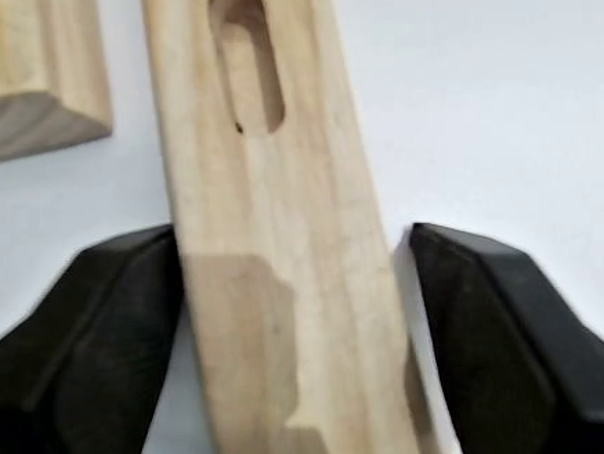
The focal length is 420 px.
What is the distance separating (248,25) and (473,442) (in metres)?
0.093

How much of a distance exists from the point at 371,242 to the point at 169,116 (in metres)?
0.049

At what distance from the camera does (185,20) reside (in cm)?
8.9

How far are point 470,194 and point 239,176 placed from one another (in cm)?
5.6

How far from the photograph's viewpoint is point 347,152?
0.086 m

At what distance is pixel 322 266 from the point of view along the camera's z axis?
0.084 m

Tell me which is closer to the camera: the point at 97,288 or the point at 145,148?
the point at 97,288

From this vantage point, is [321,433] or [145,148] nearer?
[321,433]

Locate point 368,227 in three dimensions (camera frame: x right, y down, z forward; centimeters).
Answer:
(1.4, 0.0, 8.6)

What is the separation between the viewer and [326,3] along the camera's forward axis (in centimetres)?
9.0

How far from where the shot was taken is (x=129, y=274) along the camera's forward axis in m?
0.071

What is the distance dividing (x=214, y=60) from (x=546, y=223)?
84mm

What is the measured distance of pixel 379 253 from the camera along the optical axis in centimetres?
8.5

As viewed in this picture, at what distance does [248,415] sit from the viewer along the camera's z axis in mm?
80

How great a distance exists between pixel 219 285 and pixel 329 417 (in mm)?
33

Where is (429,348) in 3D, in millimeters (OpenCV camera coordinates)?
(30, 28, 100)

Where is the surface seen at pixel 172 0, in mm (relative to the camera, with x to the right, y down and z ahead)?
(-28, -49, 90)

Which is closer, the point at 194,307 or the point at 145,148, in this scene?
the point at 194,307

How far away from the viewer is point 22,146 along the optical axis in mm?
95

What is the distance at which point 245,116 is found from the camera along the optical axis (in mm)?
91
